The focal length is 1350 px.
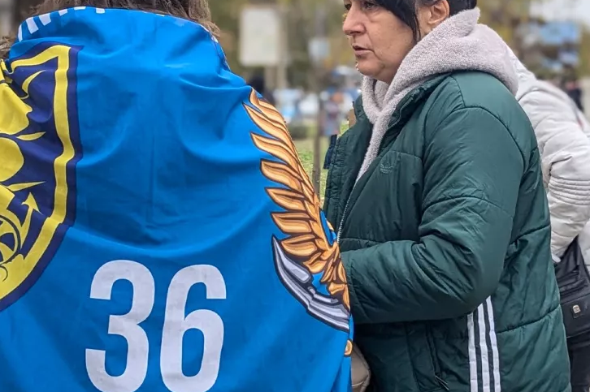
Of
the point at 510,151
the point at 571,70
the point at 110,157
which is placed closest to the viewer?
the point at 110,157

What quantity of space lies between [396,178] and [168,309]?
65cm

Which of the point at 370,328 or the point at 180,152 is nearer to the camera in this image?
the point at 180,152

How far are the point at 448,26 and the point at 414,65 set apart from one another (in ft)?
0.34

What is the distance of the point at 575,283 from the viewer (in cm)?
415

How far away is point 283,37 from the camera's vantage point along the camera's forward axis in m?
19.1

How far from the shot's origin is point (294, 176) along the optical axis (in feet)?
7.39

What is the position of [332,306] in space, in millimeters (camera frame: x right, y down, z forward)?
(64, 188, 2292)

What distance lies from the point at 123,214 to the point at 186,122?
0.56 ft

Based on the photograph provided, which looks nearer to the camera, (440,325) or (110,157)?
(110,157)

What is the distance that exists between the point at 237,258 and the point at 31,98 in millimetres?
404

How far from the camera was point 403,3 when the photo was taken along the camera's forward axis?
263 centimetres

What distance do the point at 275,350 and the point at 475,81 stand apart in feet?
2.35

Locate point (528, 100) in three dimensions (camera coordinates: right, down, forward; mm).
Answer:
(748, -307, 4295)

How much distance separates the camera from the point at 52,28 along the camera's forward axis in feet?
7.07

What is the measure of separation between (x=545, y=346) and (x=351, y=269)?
465 millimetres

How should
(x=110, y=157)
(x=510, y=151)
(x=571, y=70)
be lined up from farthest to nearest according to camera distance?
(x=571, y=70) → (x=510, y=151) → (x=110, y=157)

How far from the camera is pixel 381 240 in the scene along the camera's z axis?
2574mm

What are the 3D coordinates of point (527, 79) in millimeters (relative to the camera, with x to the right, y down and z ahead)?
(742, -373, 4276)

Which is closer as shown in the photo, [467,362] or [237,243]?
[237,243]

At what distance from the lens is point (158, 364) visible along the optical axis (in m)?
2.08

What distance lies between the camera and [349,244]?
104 inches

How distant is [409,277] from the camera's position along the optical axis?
2.40 m
